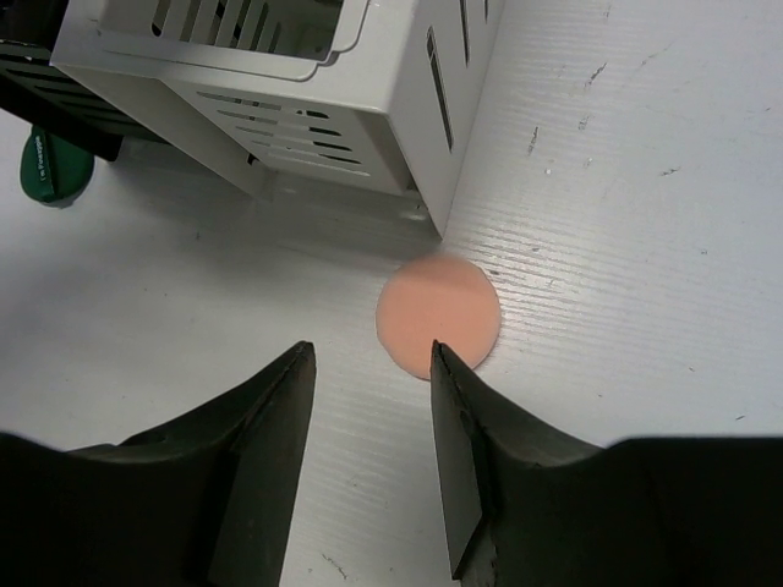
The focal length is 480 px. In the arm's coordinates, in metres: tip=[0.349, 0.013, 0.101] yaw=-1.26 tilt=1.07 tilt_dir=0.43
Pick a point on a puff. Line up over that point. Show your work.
Puff: pixel (437, 316)
Spot straight below the gripper: (417, 364)
Gap right in the image ≈ 0.011 m
Gap up in the image ≈ 0.023 m
Image right, in the arm's axes = (cos(yaw), sin(yaw)) = (cos(-1.26), sin(-1.26)) = (0.306, -0.952)
Image up, in the arm's axes = (-sin(yaw), cos(yaw)) = (0.952, 0.306)
Move = gap right × image right + gap up × image up = 0.011 × (0.306, -0.952) + 0.023 × (0.952, 0.306) = (0.025, -0.003) m
Goal = tip + move = (0.349, 0.013) + (0.025, -0.003) = (0.374, 0.010) m
Distance to move = √(0.025² + (-0.003)²) = 0.025 m
Lined up before the move (within 0.02 m)? 0.025 ≥ 0.02, so no
